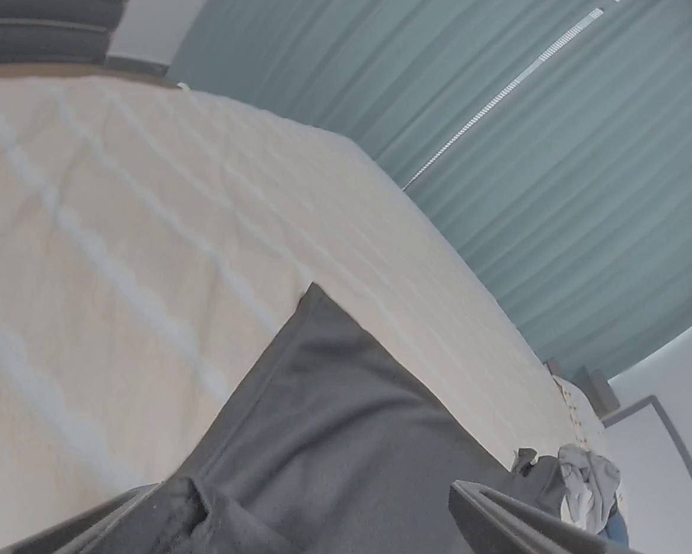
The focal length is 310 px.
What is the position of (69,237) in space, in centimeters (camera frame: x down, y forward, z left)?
(-3.4, 14.8, 16.9)

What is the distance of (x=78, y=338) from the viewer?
11.8cm

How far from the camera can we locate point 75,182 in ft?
0.582

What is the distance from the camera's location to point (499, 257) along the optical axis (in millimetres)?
1535

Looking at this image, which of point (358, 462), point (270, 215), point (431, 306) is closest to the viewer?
point (358, 462)

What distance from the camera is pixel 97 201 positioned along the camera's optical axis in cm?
18.2

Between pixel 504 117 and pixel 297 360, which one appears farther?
pixel 504 117

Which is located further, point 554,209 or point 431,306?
point 554,209

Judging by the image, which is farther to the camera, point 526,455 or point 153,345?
point 526,455

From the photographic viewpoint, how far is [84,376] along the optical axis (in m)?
0.110

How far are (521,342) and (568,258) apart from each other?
24.20 inches

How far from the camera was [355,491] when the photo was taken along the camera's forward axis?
0.169 m

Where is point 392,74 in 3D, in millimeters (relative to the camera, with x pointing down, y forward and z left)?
(-1000, 1419, -247)

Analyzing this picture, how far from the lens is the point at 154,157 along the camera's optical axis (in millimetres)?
269

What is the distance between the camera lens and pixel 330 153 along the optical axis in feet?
2.686

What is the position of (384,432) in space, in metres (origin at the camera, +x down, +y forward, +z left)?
(0.125, 0.229, -0.034)

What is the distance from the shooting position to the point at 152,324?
0.510 feet

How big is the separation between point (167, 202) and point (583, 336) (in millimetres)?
2056

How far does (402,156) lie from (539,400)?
4.013 ft

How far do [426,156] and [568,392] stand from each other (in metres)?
1.350

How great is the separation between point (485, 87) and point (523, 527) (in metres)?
1.708

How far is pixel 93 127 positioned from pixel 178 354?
0.831 feet

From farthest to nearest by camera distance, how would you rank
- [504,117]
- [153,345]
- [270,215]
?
[504,117] → [270,215] → [153,345]
